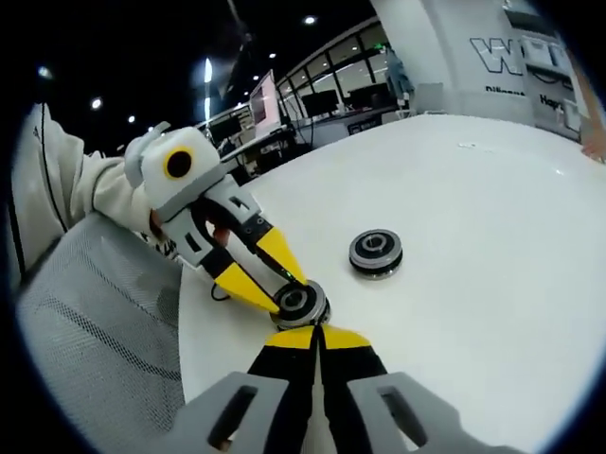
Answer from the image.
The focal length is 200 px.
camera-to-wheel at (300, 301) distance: 12.8 cm
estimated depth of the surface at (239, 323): 15.2 cm
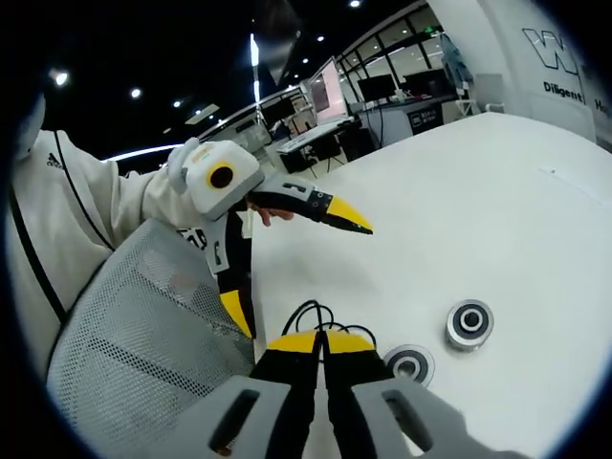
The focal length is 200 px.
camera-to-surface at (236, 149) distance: 16.0 cm
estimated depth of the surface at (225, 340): 20.5 cm
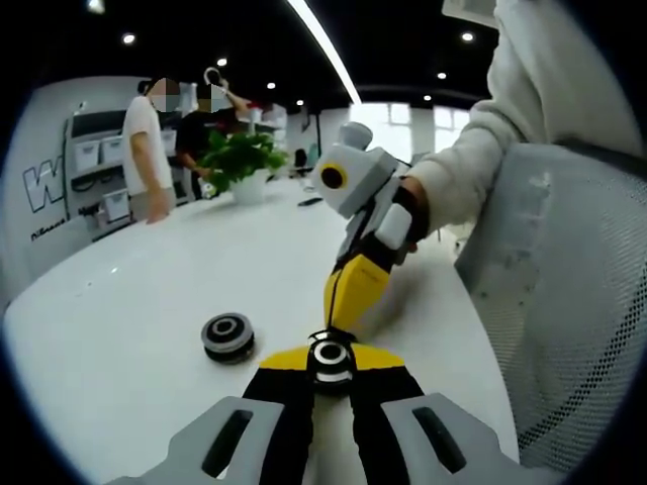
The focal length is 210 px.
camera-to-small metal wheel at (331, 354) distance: 12.3 cm
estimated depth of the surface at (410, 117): 410.2 cm
